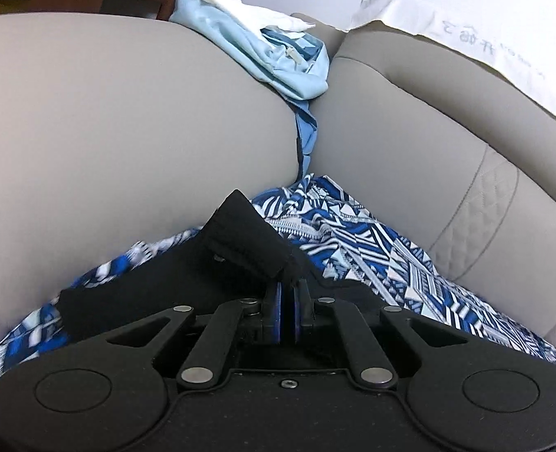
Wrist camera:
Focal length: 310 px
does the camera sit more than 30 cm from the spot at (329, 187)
Yes.
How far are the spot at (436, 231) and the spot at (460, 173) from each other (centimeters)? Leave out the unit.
10.6
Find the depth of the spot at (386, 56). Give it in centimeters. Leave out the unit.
47.8
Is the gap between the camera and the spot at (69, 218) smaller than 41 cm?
Yes.
